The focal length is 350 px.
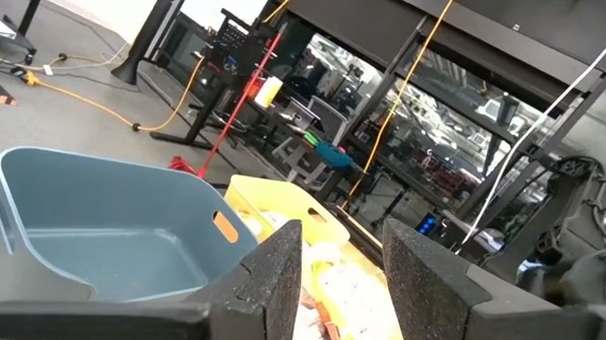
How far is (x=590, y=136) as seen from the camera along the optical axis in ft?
9.25

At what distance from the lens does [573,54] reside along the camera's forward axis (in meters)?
2.59

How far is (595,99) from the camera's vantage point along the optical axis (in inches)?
103.06

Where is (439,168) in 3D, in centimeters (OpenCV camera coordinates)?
(131.5, -1.6, 328.4)

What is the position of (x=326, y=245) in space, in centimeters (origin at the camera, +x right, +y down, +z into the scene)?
(3.2, 10.2, 46.0)

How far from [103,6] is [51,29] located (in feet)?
1.95

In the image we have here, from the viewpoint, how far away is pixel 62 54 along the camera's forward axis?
2833mm

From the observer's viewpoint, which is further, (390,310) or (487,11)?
(487,11)

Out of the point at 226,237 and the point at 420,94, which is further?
the point at 420,94

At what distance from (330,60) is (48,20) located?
108.29 inches

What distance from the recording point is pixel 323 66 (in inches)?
143.97

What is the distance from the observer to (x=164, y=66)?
3.80 metres

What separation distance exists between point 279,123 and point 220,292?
220.4 cm

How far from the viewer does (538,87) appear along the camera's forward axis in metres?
2.73

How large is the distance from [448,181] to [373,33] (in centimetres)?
160.9

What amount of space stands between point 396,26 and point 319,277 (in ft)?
11.19

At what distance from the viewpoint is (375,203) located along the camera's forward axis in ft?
11.49

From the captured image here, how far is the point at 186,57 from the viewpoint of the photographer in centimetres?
370.0

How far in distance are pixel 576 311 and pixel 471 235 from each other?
1222 millimetres

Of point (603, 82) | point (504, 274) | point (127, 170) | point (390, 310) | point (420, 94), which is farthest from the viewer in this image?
point (420, 94)

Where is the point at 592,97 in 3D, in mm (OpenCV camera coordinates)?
(2264, -570, 2621)

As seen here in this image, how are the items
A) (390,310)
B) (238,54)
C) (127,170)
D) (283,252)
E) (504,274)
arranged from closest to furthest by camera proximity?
(283,252) < (127,170) < (390,310) < (504,274) < (238,54)

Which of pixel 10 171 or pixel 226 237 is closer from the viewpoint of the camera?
pixel 10 171
